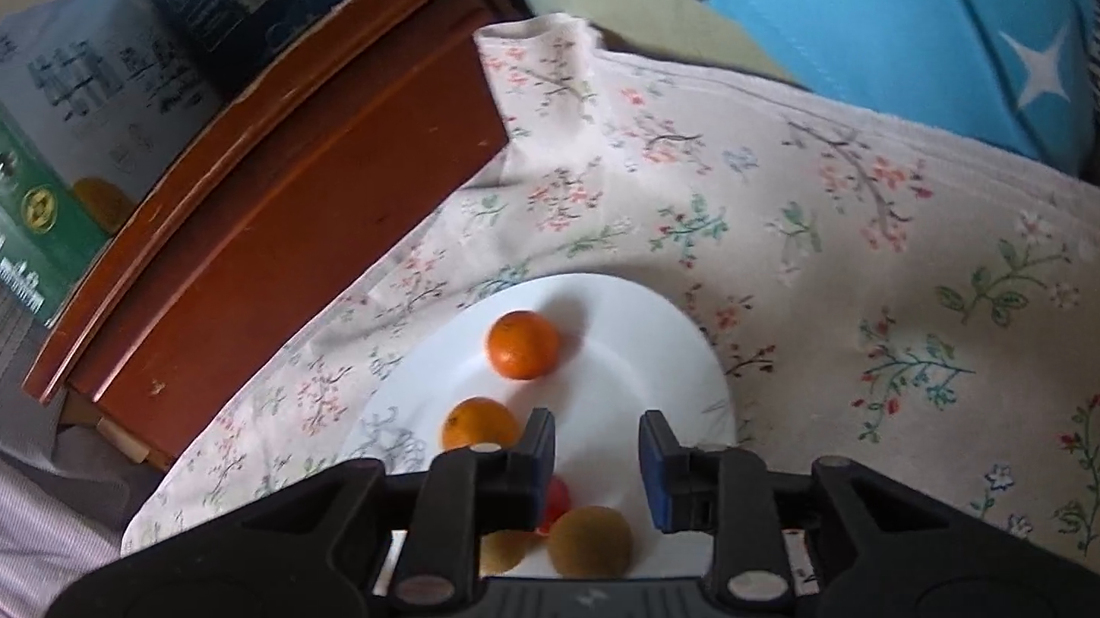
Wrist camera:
How wide should I open the fingers to get around the orange at (523, 343)?
(A) 24.6 cm
(B) 6.5 cm
(C) 12.6 cm
(D) 3.3 cm
D
Tell me the distance from the viewpoint to the floral bedspread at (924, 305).
(A) 7.5 cm
(B) 15.3 cm
B
Give me the range from the camera to the white plate.
(A) 38.0 cm
(B) 8.5 cm
(C) 23.1 cm
(D) 14.0 cm
C
How far is the floral bedspread at (924, 305) located from the orange at (523, 343)?
(A) 8.5 cm
(B) 16.0 cm
B
